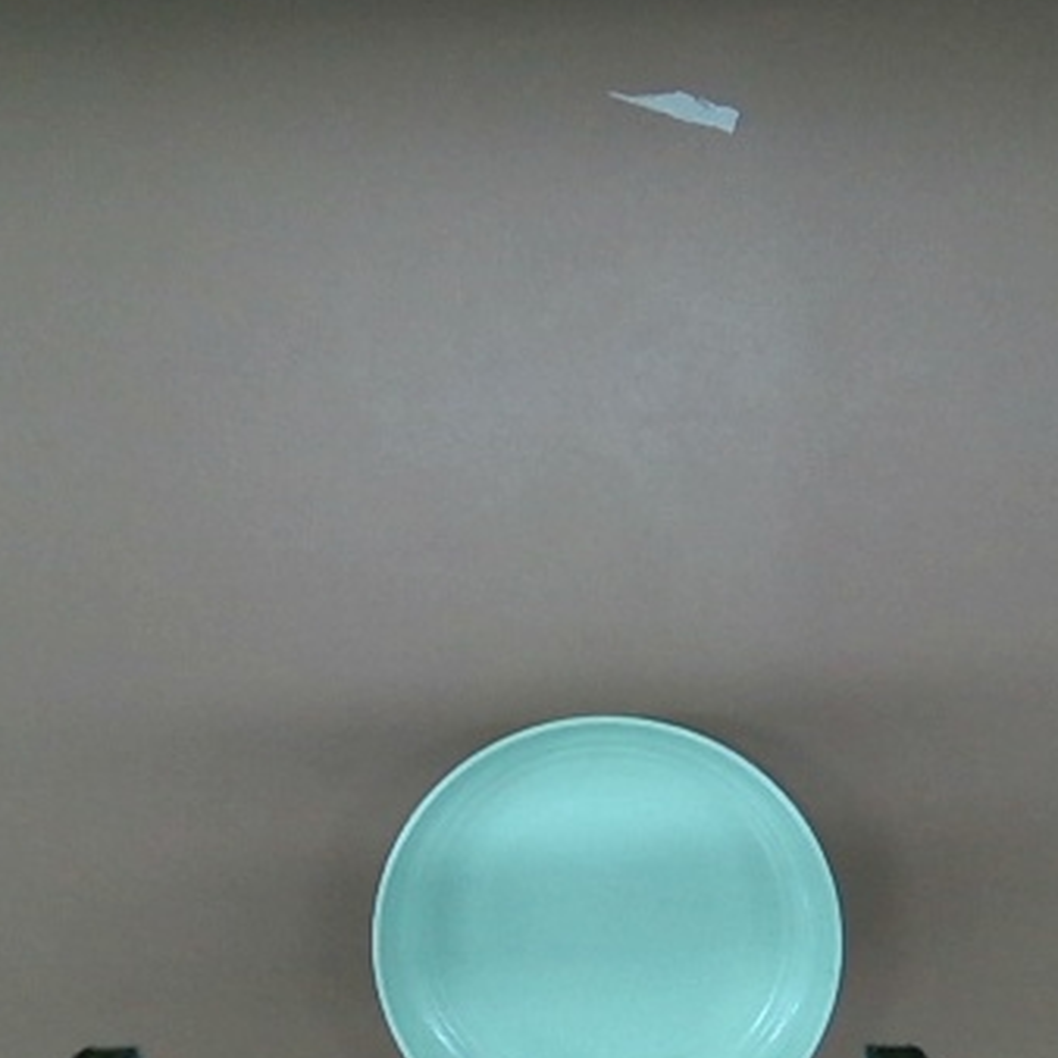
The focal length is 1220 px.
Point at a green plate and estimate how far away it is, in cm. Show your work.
Position in the image: (605, 931)
Endpoints: (374, 943), (840, 943)
Span in the image = 840 - 374 = 466 px
Real span ≈ 19.6 cm
Depth = focal length · real span / span in the image = 1220 · 19.6 / 466 = 51.3 cm
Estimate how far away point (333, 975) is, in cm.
53.8
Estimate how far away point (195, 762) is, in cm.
53.2
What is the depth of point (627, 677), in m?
0.525
